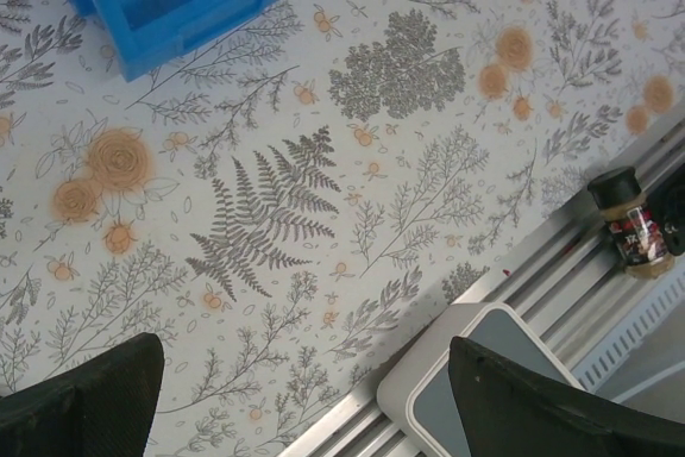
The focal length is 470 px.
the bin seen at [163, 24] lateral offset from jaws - 3.5 inches left
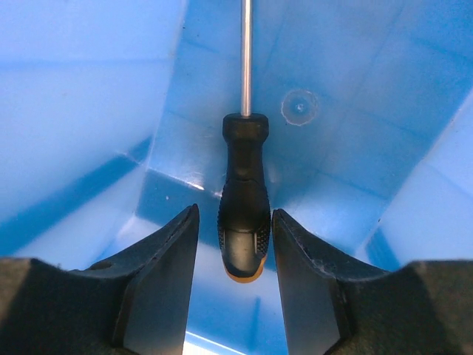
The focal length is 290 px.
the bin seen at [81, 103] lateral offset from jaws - 1.8 inches left
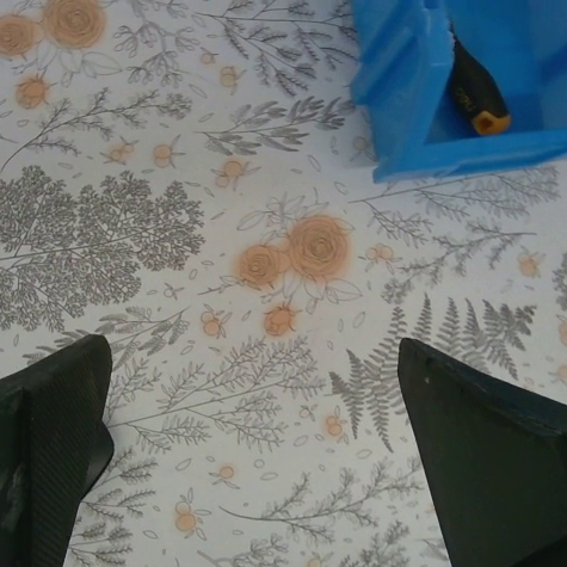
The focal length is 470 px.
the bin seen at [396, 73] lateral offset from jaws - 3.1 inches right
